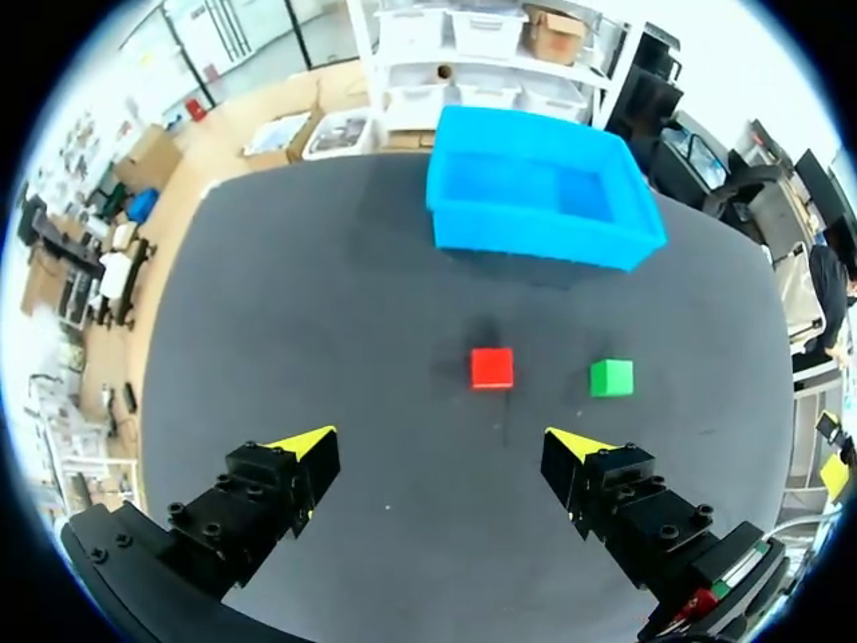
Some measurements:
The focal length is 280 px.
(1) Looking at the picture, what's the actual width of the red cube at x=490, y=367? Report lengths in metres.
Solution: 0.033 m
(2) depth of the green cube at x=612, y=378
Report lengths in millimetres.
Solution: Around 206 mm.
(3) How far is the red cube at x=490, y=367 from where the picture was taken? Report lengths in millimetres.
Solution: 211 mm or so.
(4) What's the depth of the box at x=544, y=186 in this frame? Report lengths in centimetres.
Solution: Roughly 29.5 cm from the viewpoint.
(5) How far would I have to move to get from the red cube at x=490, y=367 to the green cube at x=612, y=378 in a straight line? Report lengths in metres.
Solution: I'd say 0.109 m.
